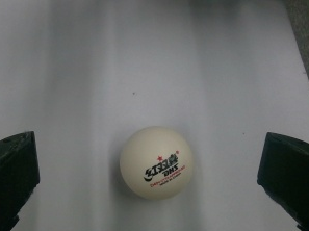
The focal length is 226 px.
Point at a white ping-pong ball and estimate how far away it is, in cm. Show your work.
Position in the image: (156, 161)
Endpoints: (156, 126), (156, 199)
Span in the image = 199 - 126 = 73 px
Actual span: about 3.6 cm
Depth = focal length * actual span / span in the image = 226 * 3.6 / 73 = 11.1 cm
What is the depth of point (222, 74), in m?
0.16
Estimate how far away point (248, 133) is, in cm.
14.8
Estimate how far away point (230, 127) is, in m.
0.15
